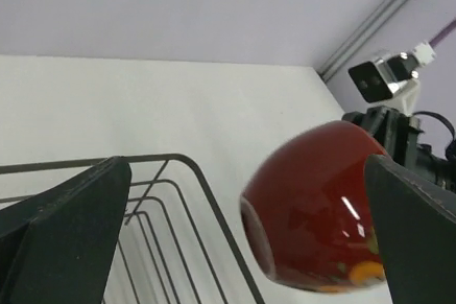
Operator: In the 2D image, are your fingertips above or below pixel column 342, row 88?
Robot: Below.
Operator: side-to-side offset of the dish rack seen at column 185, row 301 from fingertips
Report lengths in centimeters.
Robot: 6.2 centimeters left.
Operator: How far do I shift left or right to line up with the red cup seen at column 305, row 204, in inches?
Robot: 1.3 inches right.
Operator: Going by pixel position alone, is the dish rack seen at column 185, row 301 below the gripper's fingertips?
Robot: Yes.
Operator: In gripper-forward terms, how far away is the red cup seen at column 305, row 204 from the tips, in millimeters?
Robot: 25 millimeters.
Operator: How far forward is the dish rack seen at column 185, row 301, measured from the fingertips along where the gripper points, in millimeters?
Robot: 44 millimeters.
